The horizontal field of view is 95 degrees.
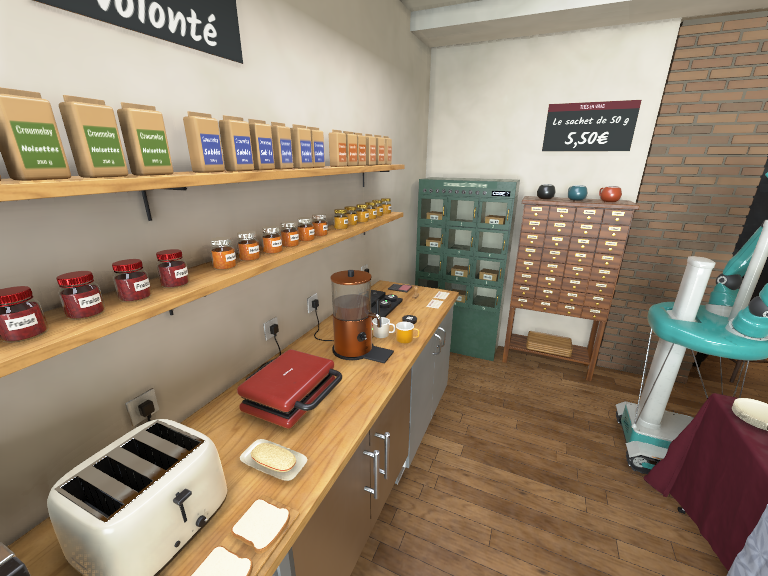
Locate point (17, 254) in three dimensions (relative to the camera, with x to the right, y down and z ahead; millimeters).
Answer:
(-808, -74, 773)

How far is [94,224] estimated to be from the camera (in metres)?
0.898

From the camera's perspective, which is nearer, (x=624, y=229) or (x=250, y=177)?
(x=250, y=177)

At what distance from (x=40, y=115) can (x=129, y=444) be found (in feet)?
2.493

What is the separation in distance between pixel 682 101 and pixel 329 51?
2401 millimetres

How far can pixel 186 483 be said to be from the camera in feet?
2.644

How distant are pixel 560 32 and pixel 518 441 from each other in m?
2.903

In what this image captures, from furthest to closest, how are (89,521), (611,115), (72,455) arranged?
(611,115)
(72,455)
(89,521)

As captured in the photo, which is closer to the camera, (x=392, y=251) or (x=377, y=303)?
(x=377, y=303)

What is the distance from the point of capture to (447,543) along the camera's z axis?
171.1 centimetres

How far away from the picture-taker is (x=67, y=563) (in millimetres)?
795

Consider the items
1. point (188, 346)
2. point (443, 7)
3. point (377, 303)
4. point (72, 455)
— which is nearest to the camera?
point (72, 455)

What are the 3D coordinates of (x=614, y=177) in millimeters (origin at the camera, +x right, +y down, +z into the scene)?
(1764, -846, 2683)

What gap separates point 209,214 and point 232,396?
26.99 inches

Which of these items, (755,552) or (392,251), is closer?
(755,552)

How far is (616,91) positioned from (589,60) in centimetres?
29.6

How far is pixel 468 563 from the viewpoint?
162.7 cm

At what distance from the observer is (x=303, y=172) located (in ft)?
4.327

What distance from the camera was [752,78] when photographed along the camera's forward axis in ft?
7.289

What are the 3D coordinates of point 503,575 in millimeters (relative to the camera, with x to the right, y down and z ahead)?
(539, 1296, 1581)

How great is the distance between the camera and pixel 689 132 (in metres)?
2.416

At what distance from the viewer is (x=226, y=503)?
934 millimetres

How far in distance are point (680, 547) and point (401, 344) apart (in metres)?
1.667
